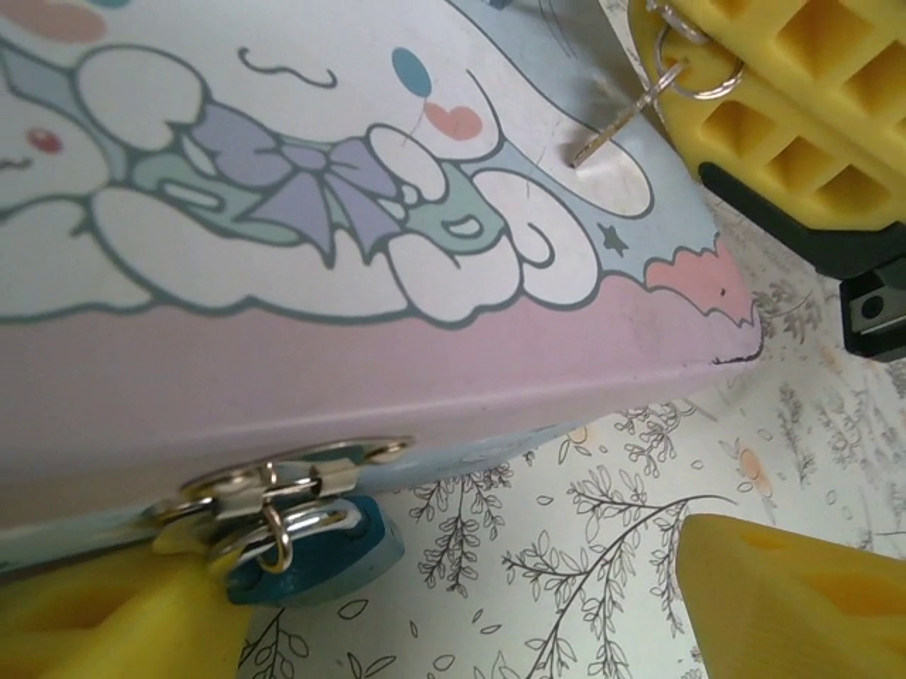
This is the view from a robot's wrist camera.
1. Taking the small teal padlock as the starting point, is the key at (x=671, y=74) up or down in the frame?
up
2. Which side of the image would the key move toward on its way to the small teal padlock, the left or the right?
left
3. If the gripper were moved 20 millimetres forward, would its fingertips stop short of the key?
yes
